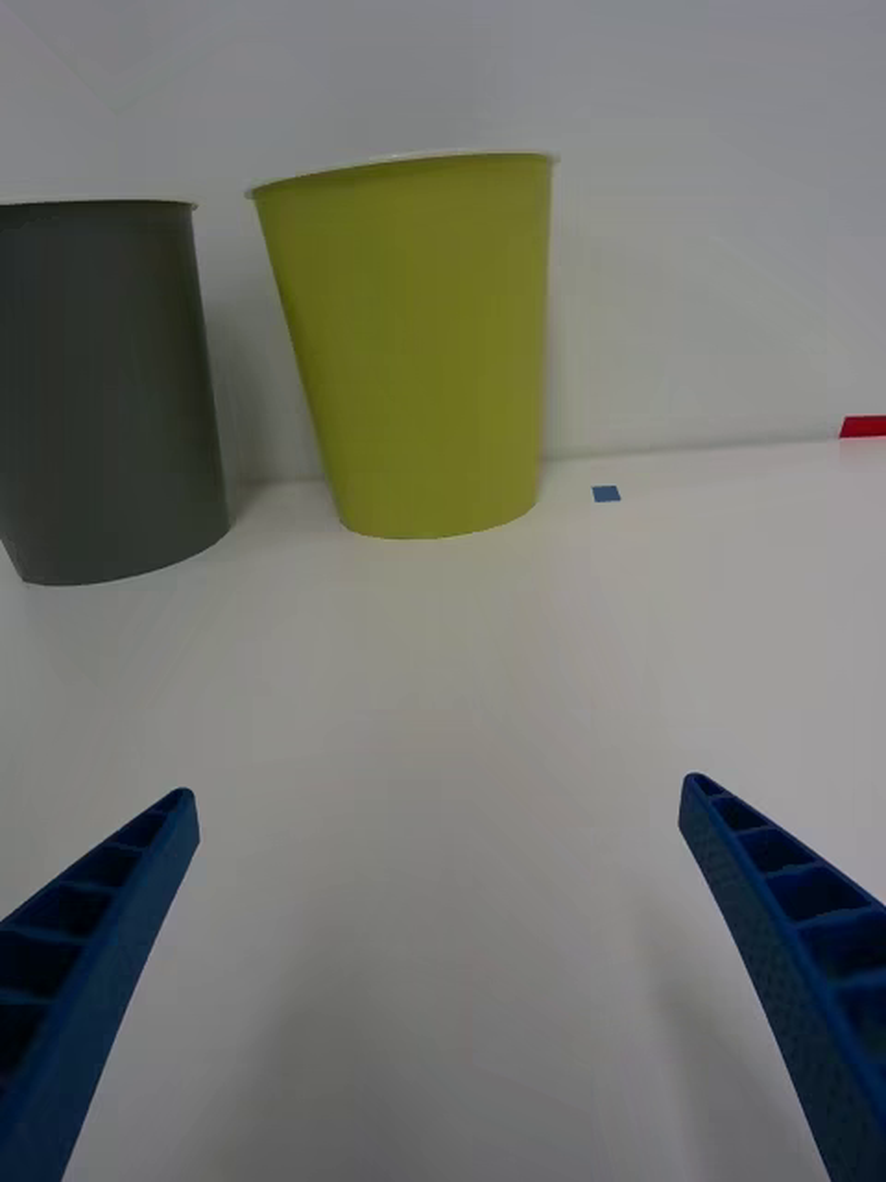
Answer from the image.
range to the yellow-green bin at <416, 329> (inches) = 17.2
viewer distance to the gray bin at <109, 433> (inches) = 17.9
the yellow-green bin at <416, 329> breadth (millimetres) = 167
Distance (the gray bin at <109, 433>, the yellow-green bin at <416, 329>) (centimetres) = 20.4
